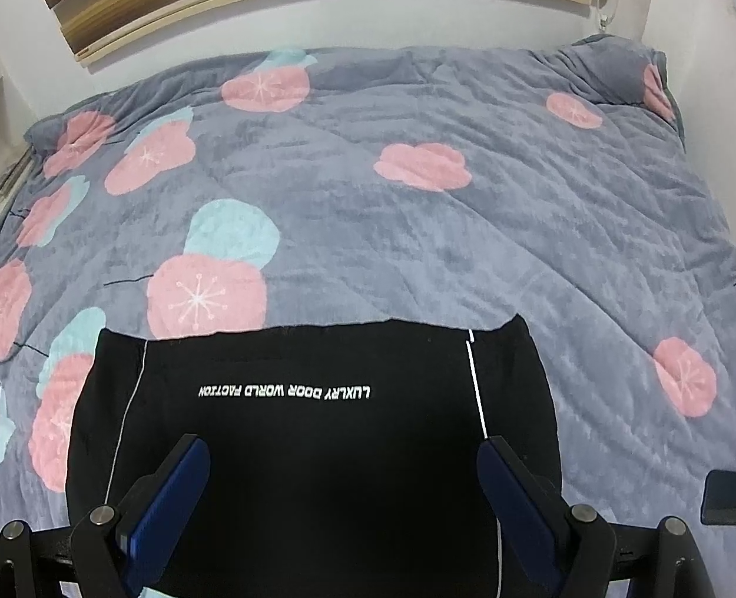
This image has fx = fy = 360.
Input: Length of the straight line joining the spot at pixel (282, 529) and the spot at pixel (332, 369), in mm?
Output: about 156 mm
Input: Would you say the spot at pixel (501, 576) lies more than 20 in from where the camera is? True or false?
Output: false
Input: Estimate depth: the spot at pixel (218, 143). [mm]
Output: about 622 mm
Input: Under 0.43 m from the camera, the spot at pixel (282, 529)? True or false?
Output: true
